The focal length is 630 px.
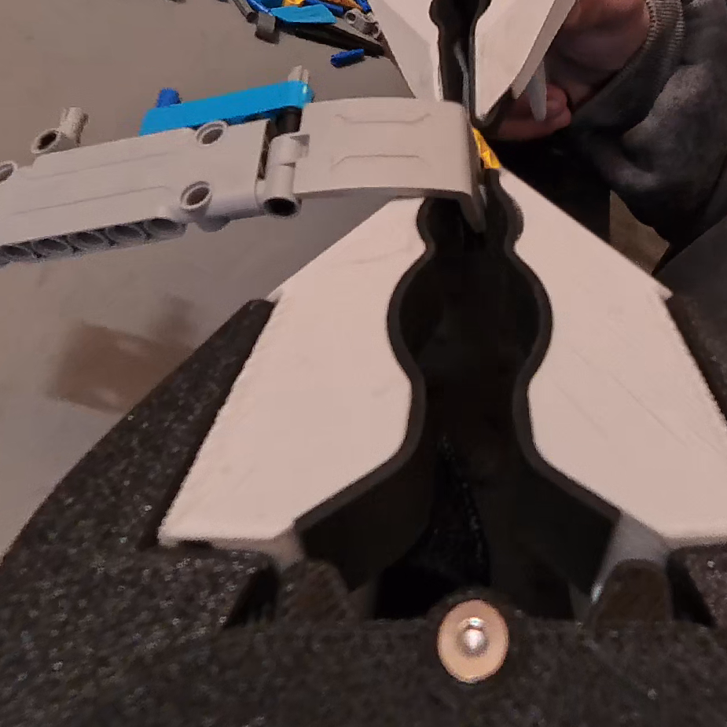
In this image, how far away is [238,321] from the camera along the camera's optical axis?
9.5cm

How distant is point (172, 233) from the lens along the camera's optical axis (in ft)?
0.435

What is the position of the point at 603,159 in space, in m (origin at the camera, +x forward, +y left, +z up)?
(0.304, -0.126, 0.109)

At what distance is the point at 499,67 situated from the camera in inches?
5.65

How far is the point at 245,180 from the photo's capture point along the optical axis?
0.122 metres

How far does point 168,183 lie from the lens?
12.8 centimetres

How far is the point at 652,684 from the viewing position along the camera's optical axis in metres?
0.052

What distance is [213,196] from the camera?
4.85 inches

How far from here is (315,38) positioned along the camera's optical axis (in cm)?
31.6

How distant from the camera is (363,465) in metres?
0.075

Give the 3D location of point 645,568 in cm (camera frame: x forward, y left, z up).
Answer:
(6.1, -2.7, -1.8)
